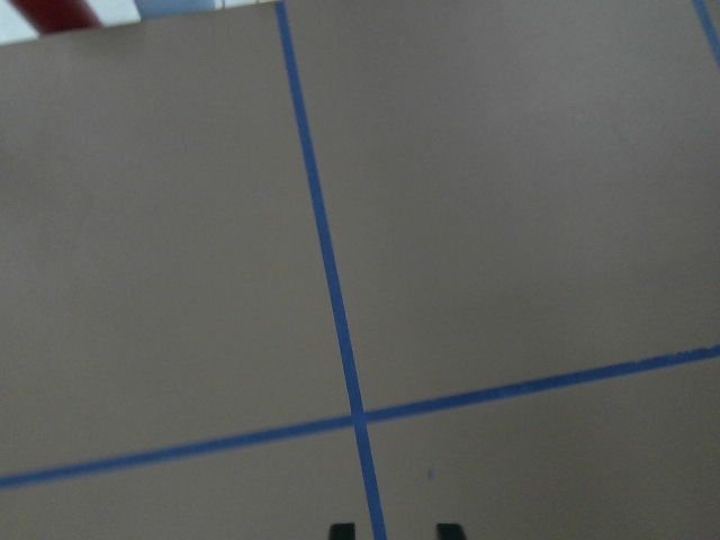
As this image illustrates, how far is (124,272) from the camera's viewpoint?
419 millimetres

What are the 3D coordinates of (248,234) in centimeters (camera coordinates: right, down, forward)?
(-9.1, -3.1, 42.4)

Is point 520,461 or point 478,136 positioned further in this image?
point 478,136

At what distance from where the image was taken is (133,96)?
43.6 cm

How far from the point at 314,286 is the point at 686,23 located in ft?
1.300

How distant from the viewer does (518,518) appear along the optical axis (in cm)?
40.4

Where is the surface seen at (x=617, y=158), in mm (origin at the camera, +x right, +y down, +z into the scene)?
(215, -96, 438)

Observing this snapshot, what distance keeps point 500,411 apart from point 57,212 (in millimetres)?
389

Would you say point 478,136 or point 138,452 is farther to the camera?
point 478,136

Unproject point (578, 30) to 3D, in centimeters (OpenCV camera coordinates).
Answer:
(18.8, -20.9, 45.0)

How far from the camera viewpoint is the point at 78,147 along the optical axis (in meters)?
0.429

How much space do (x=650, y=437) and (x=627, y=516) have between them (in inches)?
2.53

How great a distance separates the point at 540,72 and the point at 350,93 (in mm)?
163

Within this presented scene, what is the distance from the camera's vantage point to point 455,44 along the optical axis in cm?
44.6

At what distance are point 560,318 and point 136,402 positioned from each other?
1.121ft

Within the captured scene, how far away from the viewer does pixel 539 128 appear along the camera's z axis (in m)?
0.439

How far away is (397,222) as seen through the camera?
0.428 m

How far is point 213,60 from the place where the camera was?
1.445 ft

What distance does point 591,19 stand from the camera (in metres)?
0.452

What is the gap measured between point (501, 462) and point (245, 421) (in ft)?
0.662
